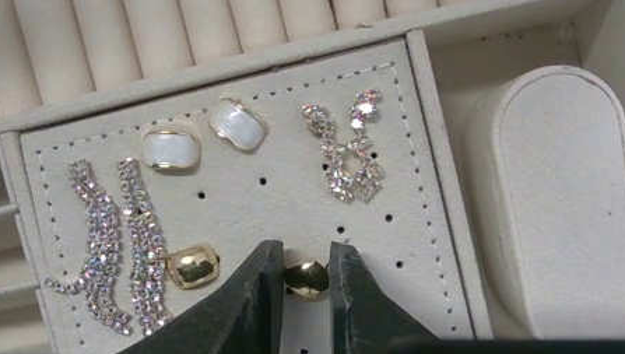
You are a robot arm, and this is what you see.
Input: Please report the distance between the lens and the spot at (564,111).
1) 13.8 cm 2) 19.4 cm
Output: 1
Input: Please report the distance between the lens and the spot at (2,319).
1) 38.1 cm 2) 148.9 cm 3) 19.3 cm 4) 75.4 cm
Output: 3
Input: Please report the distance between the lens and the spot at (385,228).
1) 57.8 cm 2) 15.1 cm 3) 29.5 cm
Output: 2
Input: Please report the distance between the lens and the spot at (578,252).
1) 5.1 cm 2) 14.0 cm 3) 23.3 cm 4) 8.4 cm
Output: 2
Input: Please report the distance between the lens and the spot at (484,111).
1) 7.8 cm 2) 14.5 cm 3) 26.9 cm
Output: 2
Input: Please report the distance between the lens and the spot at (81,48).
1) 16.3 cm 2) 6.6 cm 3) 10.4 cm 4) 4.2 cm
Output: 1
